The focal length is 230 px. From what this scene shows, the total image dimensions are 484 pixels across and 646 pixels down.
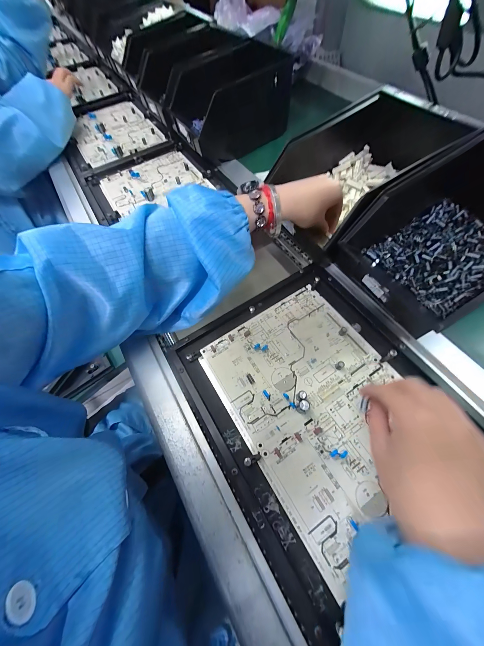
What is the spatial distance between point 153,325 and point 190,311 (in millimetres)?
50

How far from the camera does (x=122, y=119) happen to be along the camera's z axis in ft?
2.114

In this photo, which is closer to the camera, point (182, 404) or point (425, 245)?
point (182, 404)

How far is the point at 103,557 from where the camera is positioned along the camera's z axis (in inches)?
6.82

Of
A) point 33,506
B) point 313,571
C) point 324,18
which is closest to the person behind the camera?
point 33,506

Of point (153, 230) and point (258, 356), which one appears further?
point (258, 356)

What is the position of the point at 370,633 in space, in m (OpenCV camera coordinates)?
(0.072, 0.175, 0.130)

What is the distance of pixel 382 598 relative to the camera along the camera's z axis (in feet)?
0.424

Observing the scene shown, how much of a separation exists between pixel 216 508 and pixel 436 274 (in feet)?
1.311

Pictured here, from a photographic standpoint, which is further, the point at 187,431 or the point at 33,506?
the point at 187,431

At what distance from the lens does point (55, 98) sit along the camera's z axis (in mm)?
586

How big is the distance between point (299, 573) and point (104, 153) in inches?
32.73

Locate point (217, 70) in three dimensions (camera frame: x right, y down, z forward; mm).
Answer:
(-51, -516, 473)

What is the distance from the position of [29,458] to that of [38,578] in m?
0.074

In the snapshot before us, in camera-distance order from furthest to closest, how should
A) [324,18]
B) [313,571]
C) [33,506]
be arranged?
[324,18], [313,571], [33,506]

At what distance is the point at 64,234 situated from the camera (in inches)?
7.96

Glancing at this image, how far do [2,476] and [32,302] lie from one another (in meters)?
0.125

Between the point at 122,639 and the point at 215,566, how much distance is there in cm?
8.0

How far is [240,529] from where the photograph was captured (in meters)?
0.223

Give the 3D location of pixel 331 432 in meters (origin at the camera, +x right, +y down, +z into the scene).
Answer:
(0.100, 0.123, 0.260)

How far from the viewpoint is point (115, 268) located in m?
0.219

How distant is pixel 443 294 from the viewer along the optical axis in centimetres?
30.0

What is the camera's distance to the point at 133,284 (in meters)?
0.227
